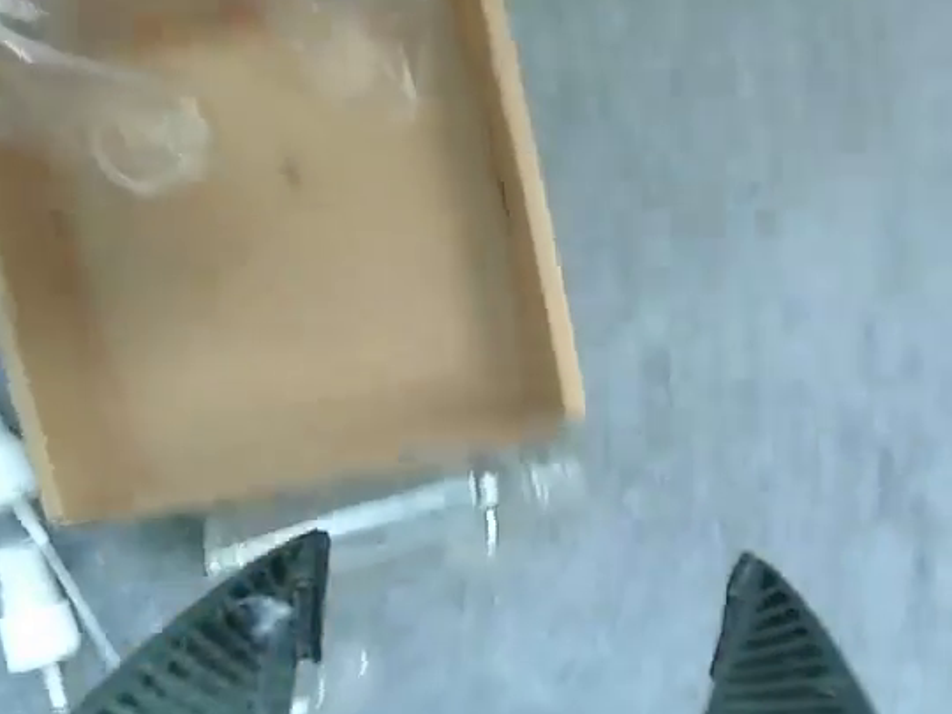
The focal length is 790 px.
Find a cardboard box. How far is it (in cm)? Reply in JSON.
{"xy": [339, 309], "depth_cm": 25.5}
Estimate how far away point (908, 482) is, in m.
0.235
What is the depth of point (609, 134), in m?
0.242
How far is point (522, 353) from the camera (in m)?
0.247
